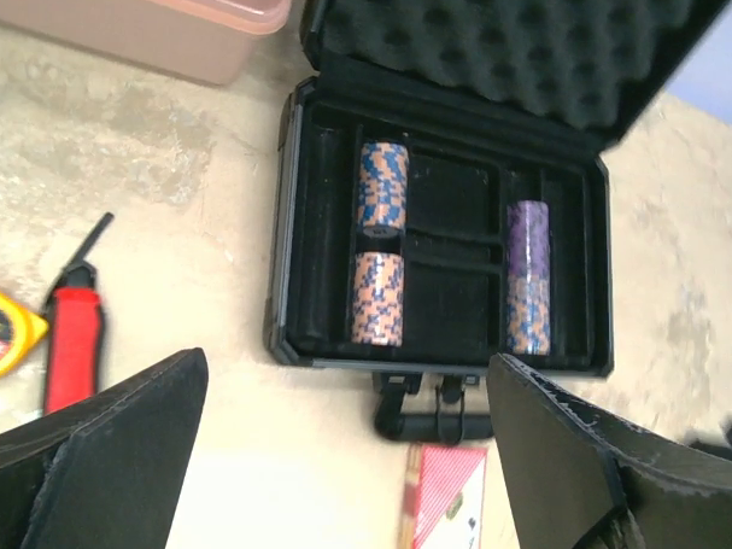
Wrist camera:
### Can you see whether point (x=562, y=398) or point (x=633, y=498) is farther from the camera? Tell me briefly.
Looks like point (x=562, y=398).

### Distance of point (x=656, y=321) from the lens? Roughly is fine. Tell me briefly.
Maybe 59 centimetres.

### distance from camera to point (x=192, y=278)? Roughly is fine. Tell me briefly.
38 centimetres or so.

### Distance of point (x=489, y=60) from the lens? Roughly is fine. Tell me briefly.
The camera is 43 centimetres from point (x=489, y=60).

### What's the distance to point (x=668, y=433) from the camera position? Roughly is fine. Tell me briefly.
Estimated at 57 centimetres.

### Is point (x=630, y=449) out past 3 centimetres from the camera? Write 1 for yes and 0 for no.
1

